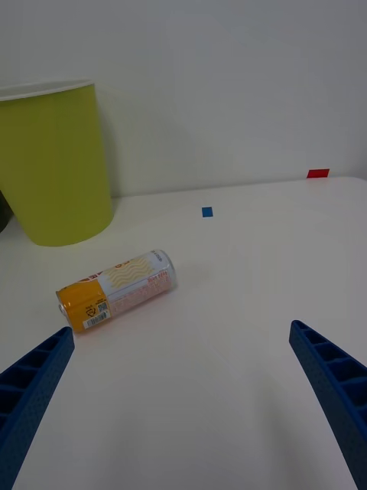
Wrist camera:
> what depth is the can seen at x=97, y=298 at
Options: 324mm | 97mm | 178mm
324mm
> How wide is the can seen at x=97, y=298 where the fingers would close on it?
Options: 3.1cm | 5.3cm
5.3cm
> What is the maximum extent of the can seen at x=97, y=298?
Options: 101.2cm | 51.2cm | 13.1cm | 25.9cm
13.1cm
